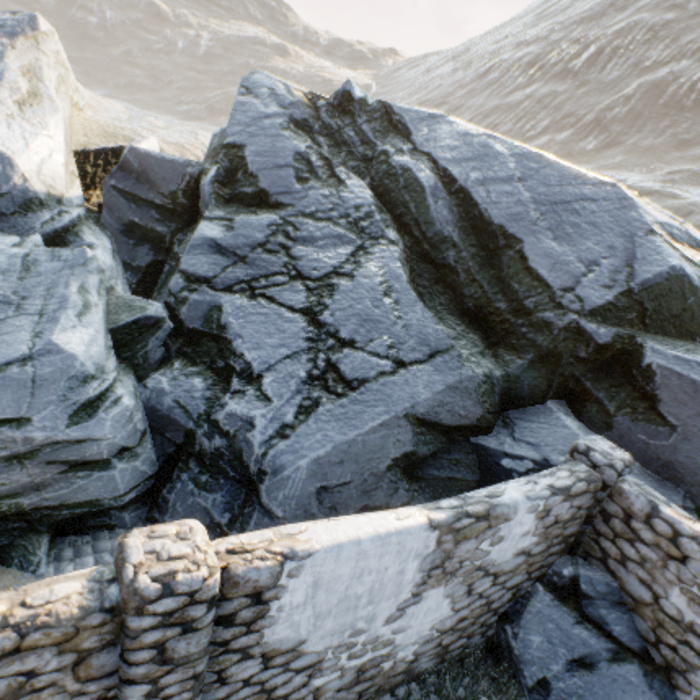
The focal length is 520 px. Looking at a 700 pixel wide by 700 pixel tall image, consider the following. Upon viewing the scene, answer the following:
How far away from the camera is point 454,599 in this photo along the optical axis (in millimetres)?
6601

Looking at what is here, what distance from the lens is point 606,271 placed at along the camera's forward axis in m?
9.96

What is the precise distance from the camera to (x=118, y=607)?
13.2 ft

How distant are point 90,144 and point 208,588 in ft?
47.2

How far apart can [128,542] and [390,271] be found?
268 inches

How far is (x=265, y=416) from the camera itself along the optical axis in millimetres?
7901

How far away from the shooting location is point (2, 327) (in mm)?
7756

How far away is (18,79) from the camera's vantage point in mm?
12499

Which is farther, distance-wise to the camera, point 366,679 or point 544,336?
point 544,336

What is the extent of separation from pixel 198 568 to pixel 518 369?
6873 millimetres

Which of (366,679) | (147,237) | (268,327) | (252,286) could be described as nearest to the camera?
(366,679)

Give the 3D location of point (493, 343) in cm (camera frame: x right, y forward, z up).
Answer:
(279, 997, 12)

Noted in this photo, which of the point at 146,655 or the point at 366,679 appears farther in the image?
the point at 366,679

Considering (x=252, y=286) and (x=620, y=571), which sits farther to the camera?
(x=252, y=286)

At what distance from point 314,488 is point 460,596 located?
2.46 metres

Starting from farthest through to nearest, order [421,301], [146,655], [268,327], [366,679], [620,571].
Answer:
[421,301] → [268,327] → [620,571] → [366,679] → [146,655]

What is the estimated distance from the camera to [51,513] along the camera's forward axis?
26.0ft

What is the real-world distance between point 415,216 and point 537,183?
2830mm

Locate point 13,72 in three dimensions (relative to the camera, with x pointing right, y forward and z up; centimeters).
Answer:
(-781, 1255, 646)

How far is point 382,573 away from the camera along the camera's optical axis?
5541mm

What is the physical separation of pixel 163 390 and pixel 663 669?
27.2 ft

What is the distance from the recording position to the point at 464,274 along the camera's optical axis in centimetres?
1061

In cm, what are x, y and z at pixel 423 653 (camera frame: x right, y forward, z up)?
(98, 685, -402)
